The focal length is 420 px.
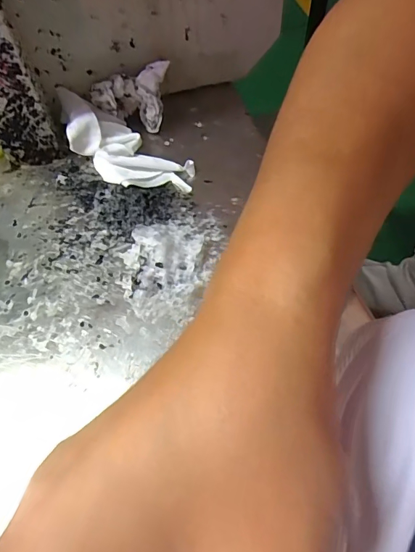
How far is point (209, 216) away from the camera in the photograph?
0.288 m

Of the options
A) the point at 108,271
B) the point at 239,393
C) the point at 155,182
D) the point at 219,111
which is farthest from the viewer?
the point at 219,111

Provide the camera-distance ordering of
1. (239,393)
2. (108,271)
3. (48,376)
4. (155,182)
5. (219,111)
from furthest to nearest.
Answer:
(219,111) > (155,182) > (108,271) > (48,376) > (239,393)

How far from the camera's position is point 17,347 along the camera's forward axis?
9.59 inches

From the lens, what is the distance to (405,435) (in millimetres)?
134

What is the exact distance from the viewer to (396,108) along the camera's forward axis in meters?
0.169

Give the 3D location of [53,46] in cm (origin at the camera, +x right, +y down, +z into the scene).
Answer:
(-11.0, -16.3, 29.6)

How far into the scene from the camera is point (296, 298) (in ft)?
0.363

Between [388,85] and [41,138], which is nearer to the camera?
[388,85]

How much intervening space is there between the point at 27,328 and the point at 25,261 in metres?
0.049

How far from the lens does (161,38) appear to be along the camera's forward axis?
31.7cm

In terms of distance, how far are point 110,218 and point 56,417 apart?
13.2 centimetres

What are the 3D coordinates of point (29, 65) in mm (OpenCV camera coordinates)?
(-129, -152, 301)

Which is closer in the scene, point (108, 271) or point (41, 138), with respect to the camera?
point (108, 271)

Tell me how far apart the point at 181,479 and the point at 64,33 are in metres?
0.309

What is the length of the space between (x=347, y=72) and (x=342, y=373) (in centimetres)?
12.1

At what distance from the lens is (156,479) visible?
0.089 meters

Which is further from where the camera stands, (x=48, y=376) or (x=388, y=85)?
(x=48, y=376)

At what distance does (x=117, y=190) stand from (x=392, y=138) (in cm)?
18.5

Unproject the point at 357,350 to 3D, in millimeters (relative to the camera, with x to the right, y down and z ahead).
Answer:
(60, 30, 168)

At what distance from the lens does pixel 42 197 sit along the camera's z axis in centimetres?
30.4

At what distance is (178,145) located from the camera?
330 mm

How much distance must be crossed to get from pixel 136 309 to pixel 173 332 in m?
0.027
